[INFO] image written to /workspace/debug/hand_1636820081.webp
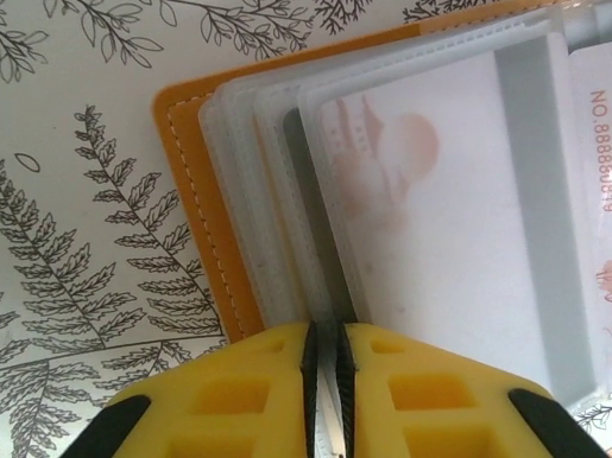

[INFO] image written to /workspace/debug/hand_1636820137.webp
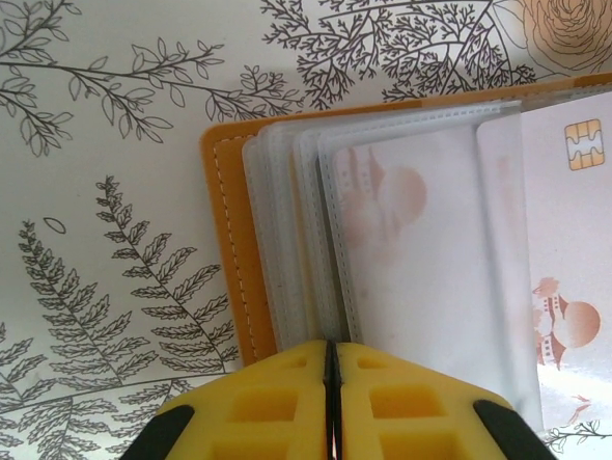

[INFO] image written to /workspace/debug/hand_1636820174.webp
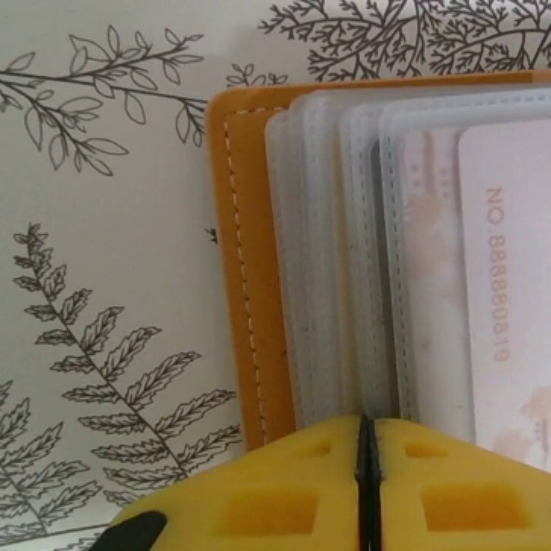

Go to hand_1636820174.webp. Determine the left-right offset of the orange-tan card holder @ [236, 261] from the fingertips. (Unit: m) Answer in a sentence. My estimate is 0.022 meters left.
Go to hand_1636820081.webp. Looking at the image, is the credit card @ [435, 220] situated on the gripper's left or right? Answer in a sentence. It's right for the credit card @ [435, 220].
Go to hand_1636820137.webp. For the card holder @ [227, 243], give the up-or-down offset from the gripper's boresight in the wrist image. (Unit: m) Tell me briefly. 0.021 meters up.
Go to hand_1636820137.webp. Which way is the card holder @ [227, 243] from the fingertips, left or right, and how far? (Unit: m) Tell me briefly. Looks like 0.026 meters left.
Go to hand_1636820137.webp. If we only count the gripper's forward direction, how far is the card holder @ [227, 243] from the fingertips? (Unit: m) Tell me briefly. About 0.017 meters along the axis.
